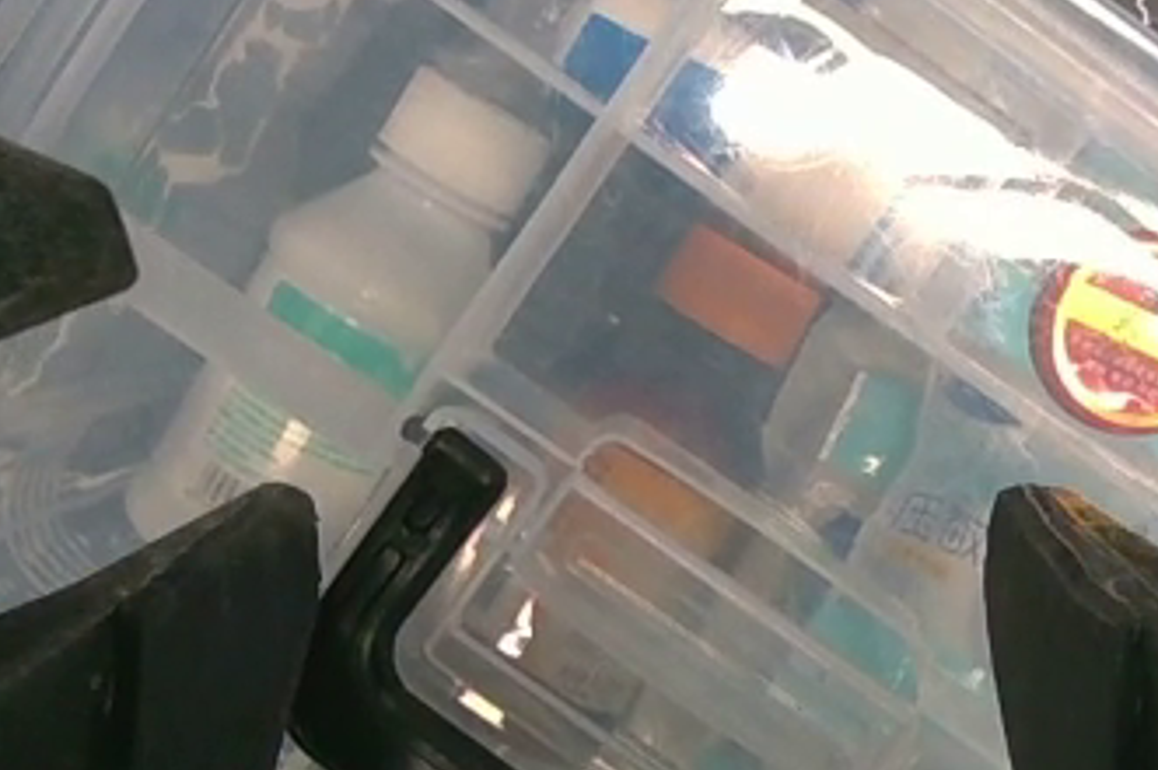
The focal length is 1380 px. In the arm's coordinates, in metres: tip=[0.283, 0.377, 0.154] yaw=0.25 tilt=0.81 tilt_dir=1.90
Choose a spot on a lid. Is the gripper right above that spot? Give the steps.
Lid: at (757, 134)
Spot straight below the gripper: (656, 497)
Gap right in the picture ~ 0.012 m
Gap up in the picture ~ 0.041 m
Picture right, in the arm's axes = (cos(yaw), sin(yaw)) = (cos(0.25), sin(0.25)) = (0.969, 0.247)
Picture up, in the arm's axes = (-sin(yaw), cos(yaw)) = (-0.247, 0.969)
Move = gap right * picture right + gap up * picture up = 0.012 * (0.969, 0.247) + 0.041 * (-0.247, 0.969) = (0.002, 0.043) m
Target = tip + move = (0.283, 0.377) + (0.002, 0.043) = (0.285, 0.420) m
Distance to move = sqrt(0.002**2 + 0.043**2) = 0.043 m
Lined up (within 0.02 m)? 0.043 >= 0.02, so no
